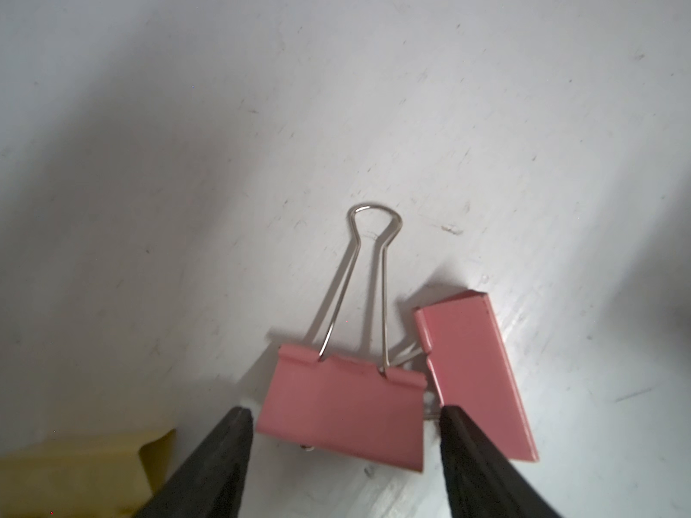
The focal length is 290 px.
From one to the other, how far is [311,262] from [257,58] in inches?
3.25

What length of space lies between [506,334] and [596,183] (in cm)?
6.8

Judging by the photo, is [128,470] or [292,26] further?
[292,26]

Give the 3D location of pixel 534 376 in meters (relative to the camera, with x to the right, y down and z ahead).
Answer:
(0.072, 0.042, 0.112)

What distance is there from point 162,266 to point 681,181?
210 millimetres

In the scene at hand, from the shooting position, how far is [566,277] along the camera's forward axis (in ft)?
0.375

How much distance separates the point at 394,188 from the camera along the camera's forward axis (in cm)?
11.6

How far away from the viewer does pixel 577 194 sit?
116 mm

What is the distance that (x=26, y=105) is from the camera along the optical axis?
0.383 ft

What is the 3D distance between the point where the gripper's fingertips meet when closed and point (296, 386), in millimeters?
19

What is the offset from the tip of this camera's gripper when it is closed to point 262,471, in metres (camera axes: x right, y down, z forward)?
(-0.031, 0.025, 0.013)

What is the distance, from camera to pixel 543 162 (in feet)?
0.384

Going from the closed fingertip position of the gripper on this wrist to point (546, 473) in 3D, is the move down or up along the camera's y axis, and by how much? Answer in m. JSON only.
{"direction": "down", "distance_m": 0.027}

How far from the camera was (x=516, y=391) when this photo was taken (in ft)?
0.310

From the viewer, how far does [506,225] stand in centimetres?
11.5

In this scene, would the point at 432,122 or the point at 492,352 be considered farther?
the point at 432,122

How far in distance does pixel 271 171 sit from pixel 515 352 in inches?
4.58

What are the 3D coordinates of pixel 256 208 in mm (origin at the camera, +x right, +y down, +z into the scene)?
(-35, -19, 115)

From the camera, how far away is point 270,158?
11.6 cm

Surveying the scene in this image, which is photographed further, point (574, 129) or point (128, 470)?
point (574, 129)

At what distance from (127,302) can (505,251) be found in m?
0.149

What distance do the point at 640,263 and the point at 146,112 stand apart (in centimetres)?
20.6

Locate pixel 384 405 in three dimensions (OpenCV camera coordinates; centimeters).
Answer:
(1.3, 4.5, 9.6)

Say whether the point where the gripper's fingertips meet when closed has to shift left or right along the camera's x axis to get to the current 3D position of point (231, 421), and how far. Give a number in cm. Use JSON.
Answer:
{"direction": "left", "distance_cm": 3.4}

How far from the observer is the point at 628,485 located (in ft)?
0.362
